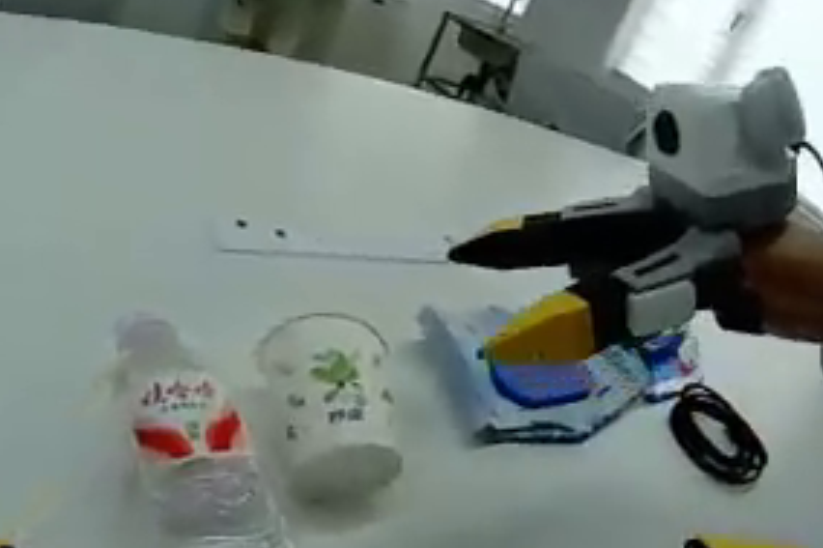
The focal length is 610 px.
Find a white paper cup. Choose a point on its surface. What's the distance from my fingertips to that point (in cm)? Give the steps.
Where the fingertips would meet: at (338, 519), depth ≈ 12.4 cm
White paper cup: at (323, 360), depth ≈ 30.5 cm
Ahead = object depth - fingertip depth = 30.5 - 12.4 = 18.1 cm
Right of the fingertips ≈ -1.1 cm
Down from the fingertips ≈ -1.2 cm
Total distance = sqrt(ahead^2 + right^2 + down^2) = sqrt(18.1^2 + (-1.1)^2 + (-1.2)^2) = 18.2 cm
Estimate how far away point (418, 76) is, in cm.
333.9
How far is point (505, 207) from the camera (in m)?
0.80
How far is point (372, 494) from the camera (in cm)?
31.8
